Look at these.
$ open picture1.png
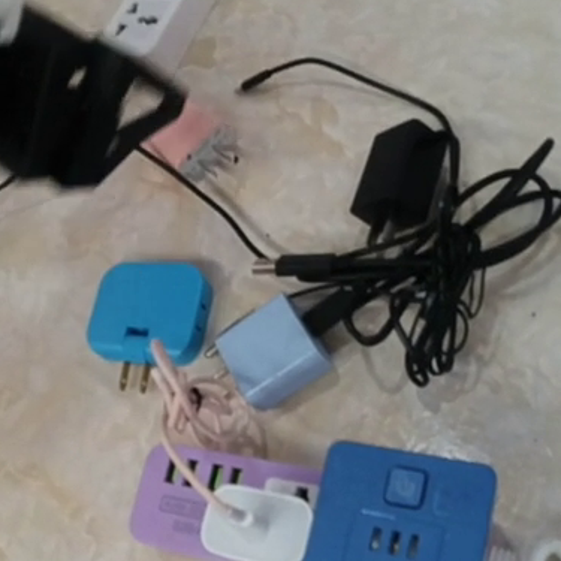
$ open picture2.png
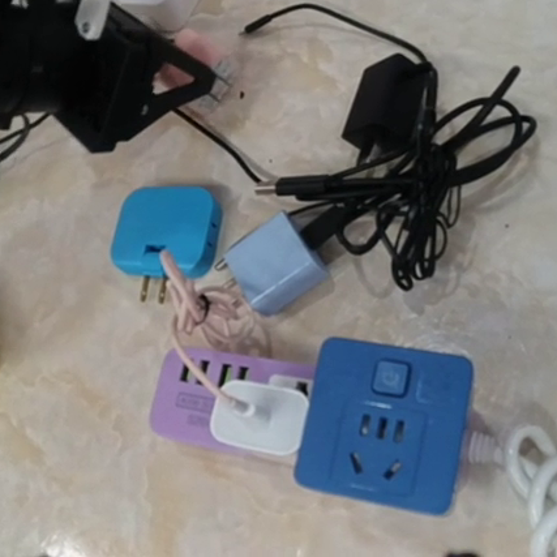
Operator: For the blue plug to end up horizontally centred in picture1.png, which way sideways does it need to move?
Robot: right
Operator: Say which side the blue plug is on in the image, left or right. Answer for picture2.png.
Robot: right
